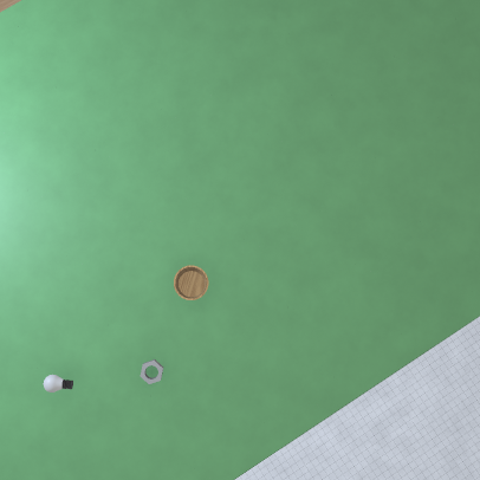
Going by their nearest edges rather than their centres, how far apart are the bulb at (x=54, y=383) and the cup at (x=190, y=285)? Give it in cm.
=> 25.2
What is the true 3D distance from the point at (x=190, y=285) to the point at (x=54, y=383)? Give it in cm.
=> 30.6
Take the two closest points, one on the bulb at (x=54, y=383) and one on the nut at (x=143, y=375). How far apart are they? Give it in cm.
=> 12.5
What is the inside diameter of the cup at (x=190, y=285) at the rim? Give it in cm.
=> 5.7
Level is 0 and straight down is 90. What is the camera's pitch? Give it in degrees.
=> 81
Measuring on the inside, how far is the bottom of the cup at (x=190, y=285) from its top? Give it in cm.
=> 5.0
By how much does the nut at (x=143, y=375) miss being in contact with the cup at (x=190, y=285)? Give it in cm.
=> 12.7
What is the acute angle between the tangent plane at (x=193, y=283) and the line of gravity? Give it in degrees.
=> 90
